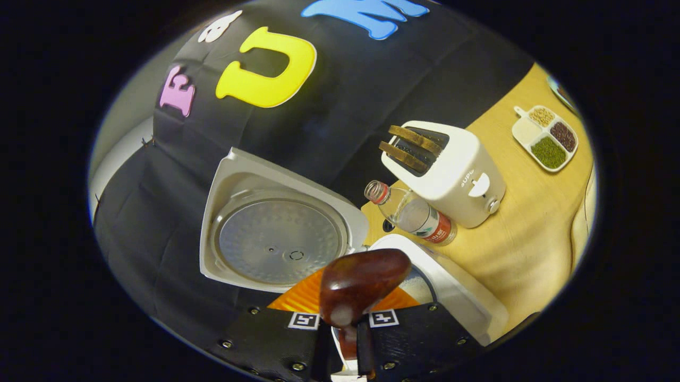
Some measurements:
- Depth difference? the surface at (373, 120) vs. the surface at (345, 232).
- Depth difference is 22.4 cm.
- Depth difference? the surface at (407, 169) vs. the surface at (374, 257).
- Depth difference is 21.2 cm.
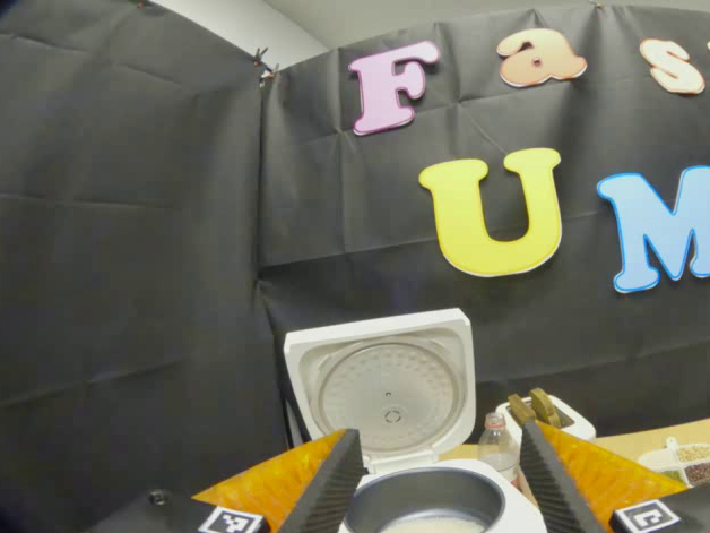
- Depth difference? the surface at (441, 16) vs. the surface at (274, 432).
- Depth difference is 106.5 cm.
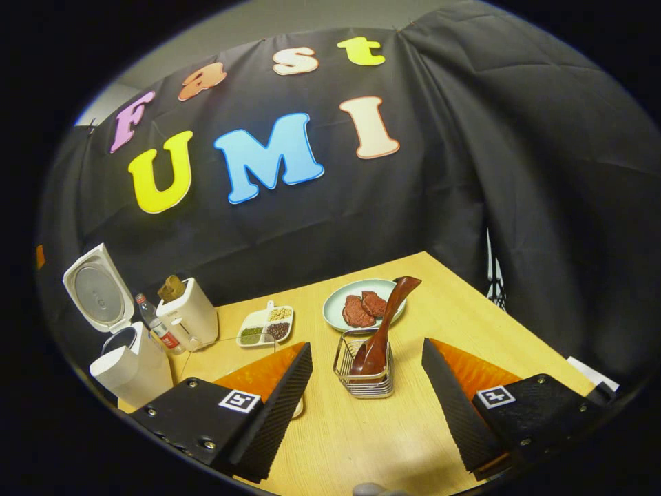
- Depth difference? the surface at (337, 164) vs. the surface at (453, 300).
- Depth difference is 29.9 cm.
